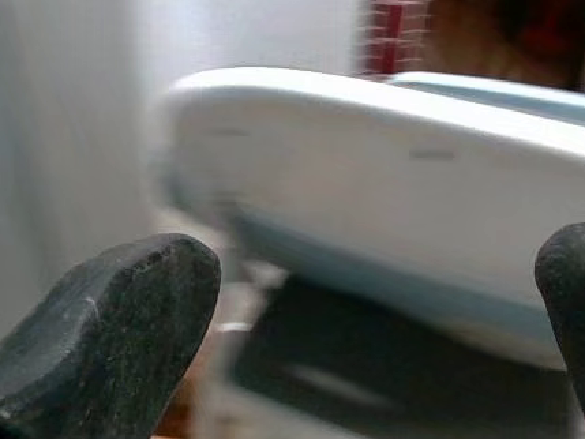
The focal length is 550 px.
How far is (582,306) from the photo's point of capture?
85mm

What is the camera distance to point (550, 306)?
97 mm

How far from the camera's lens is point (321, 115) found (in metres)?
0.326

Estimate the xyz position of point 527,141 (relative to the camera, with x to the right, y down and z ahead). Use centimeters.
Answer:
(12.4, -4.1, 28.4)

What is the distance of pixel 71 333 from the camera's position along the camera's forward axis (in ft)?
0.204

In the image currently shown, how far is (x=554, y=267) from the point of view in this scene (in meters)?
0.095

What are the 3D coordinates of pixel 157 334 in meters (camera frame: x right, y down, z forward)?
(-0.020, 0.017, 0.082)

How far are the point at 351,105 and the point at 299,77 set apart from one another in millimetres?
38

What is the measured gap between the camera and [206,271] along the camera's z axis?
0.102m

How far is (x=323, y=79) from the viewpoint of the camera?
32.1cm

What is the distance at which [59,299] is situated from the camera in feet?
0.224

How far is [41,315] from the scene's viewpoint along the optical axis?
0.066m

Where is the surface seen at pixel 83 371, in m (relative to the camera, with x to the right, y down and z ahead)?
(-0.023, 0.017, 0.061)
